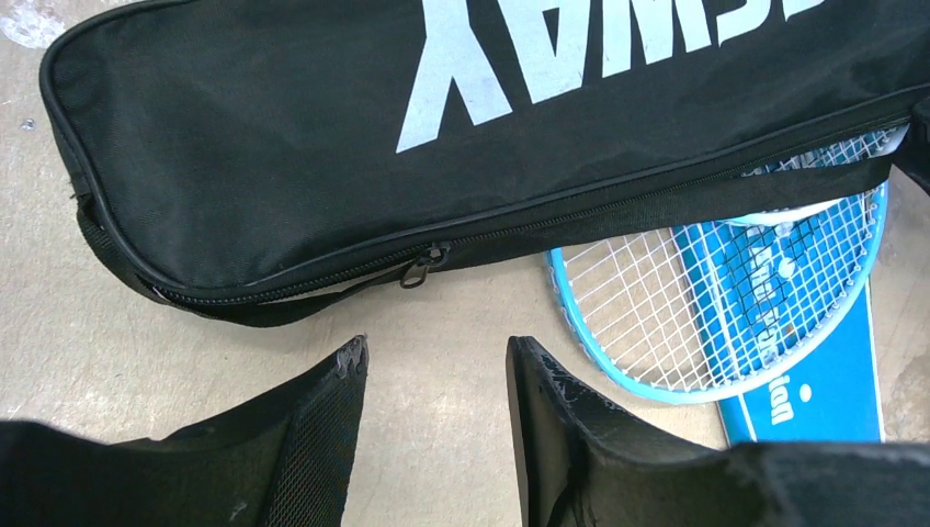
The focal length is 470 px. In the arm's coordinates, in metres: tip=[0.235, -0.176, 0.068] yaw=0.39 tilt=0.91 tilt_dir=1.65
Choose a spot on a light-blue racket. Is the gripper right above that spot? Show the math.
Light-blue racket: pixel (702, 304)
Going straight down, the gripper lands at: (403, 328)
Gap right in the picture ≈ 0.161 m
Gap up in the picture ≈ 0.008 m
Picture right, in the arm's axes = (cos(yaw), sin(yaw)) = (cos(0.39), sin(0.39)) = (0.925, 0.380)
Picture up, in the arm's axes = (-sin(yaw), cos(yaw)) = (-0.380, 0.925)
Move = gap right × picture right + gap up × picture up = 0.161 × (0.925, 0.380) + 0.008 × (-0.380, 0.925) = (0.146, 0.069) m
Goal = tip + move = (0.235, -0.176) + (0.146, 0.069) = (0.381, -0.107) m
Length of the move = √(0.146² + 0.069²) = 0.161 m
Lined up (within 0.02 m)? 0.161 ≥ 0.02, so no
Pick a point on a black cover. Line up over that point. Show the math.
Black cover: pixel (312, 143)
Going straight down, the gripper lands at: (403, 328)
Gap right in the picture ≈ -0.040 m
Gap up in the picture ≈ 0.068 m
Picture right, in the arm's axes = (cos(yaw), sin(yaw)) = (cos(0.39), sin(0.39)) = (0.925, 0.380)
Picture up, in the arm's axes = (-sin(yaw), cos(yaw)) = (-0.380, 0.925)
Move = gap right × picture right + gap up × picture up = -0.040 × (0.925, 0.380) + 0.068 × (-0.380, 0.925) = (-0.063, 0.048) m
Goal = tip + move = (0.235, -0.176) + (-0.063, 0.048) = (0.172, -0.128) m
Length of the move = √((-0.063)² + 0.048²) = 0.079 m
Lined up before the move (within 0.02 m)? 0.079 ≥ 0.02, so no
